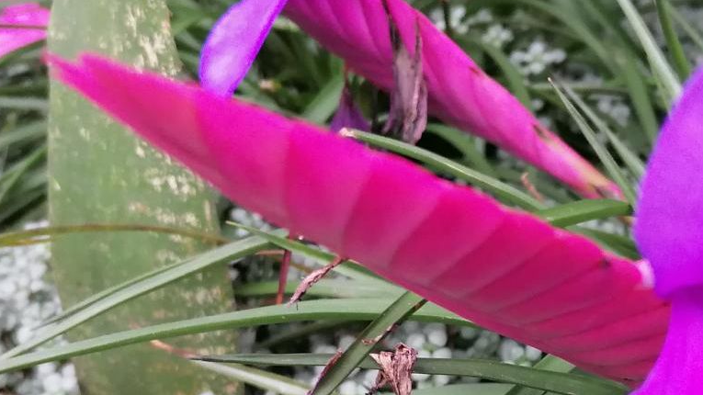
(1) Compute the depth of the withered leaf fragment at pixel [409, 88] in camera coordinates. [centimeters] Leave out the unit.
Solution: 20.0
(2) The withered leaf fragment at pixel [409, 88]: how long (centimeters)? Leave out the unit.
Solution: 2.3
